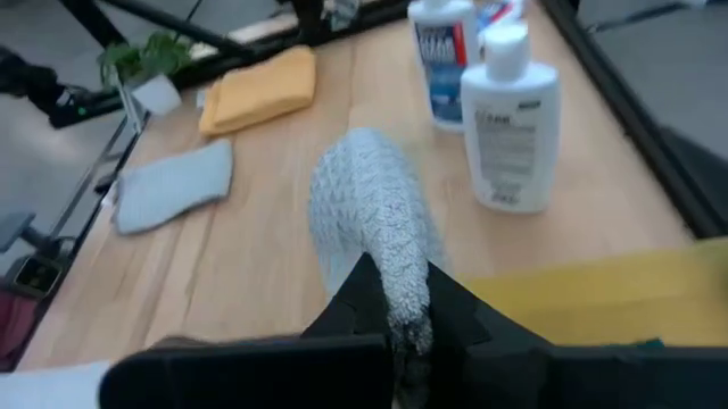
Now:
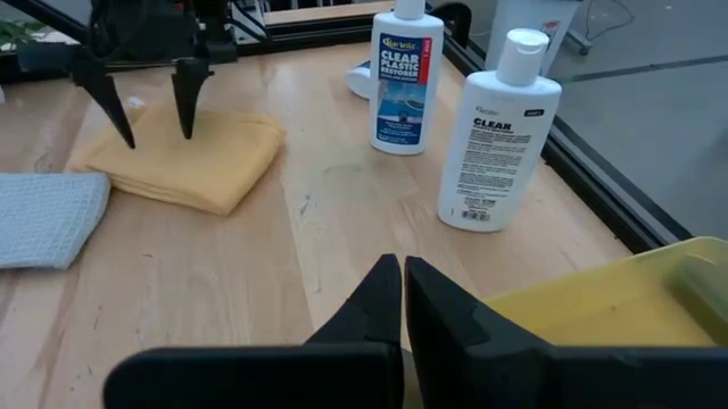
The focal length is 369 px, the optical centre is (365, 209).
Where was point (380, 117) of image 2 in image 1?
[432, 98]
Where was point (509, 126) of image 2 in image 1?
[507, 119]
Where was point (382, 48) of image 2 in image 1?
[419, 36]
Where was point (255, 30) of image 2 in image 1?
[347, 13]
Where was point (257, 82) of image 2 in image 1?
[346, 64]
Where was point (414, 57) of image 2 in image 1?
[448, 41]
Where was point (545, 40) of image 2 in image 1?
[523, 35]
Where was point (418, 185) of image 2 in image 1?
[466, 164]
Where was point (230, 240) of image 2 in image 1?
[302, 213]
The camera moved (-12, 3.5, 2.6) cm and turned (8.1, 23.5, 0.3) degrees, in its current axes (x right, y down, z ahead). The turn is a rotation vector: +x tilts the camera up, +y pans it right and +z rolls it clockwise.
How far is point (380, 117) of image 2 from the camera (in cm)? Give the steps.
Match in image 1: (432, 98)
Lens distortion: small
With the camera's turn undone = (432, 98) rotated by (-8.1, -23.5, -0.3) degrees = (278, 153)
Parallax in x = 278 − 380 = -102 px
Pixels from centre = 278 − 365 = -87 px
Depth = (focal length × move right − pixels from centre × move ahead) ÷ parallax = (369 × (-12) − (-87) × 2.6) ÷ (-102) = (-4428 − (-226.2)) ÷ (-102) = -4201.8 ÷ (-102) = 41.2 cm
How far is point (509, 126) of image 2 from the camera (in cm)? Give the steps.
Match in image 1: (507, 119)
Lens distortion: small
With the camera's turn undone = (507, 119) rotated by (-8.1, -23.5, -0.3) degrees = (347, 177)
Parallax in x = 347 − 509 = -162 px
Pixels from centre = 347 − 365 = -18 px
Depth = (focal length × move right − pixels from centre × move ahead) ÷ parallax = (369 × (-12) − (-18) × 2.6) ÷ (-162) = (-4428 − (-46.8)) ÷ (-162) = -4381.2 ÷ (-162) = 27.0 cm
